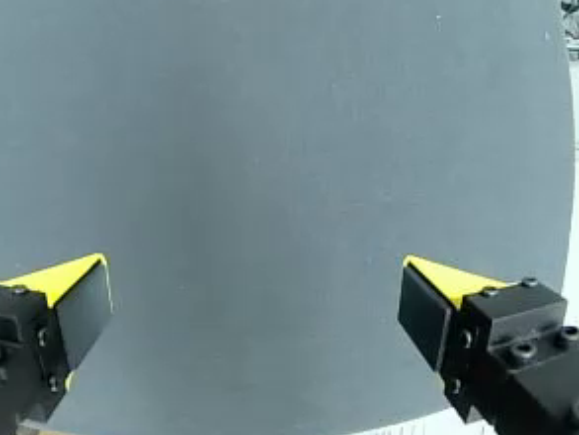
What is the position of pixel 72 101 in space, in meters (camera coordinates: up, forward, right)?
(0.084, 0.285, -0.169)

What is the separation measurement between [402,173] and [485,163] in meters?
0.080

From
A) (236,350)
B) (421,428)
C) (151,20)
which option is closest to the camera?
(151,20)

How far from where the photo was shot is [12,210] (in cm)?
30.1

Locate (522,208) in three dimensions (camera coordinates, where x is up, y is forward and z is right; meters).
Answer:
(-0.003, 0.348, 0.216)

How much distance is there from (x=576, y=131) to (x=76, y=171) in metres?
1.179

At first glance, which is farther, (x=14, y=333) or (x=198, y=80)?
(x=198, y=80)

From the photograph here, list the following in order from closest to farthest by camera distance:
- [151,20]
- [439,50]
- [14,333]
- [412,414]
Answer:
[14,333] → [151,20] → [439,50] → [412,414]

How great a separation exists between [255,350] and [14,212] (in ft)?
0.775

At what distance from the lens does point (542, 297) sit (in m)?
0.079

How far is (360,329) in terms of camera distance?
35.6 cm

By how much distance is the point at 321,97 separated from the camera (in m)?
0.303

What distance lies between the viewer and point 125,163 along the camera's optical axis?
0.986 feet

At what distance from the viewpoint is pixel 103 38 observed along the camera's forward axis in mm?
275

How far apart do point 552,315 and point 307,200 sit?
252 mm

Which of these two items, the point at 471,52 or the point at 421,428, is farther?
the point at 421,428

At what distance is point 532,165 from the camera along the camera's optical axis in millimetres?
339

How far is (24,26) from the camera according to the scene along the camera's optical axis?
0.868ft

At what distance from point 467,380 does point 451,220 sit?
0.278 metres

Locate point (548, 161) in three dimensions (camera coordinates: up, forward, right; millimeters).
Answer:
(39, 341, 246)

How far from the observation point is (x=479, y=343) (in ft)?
0.257

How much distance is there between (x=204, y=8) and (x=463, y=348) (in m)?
0.286
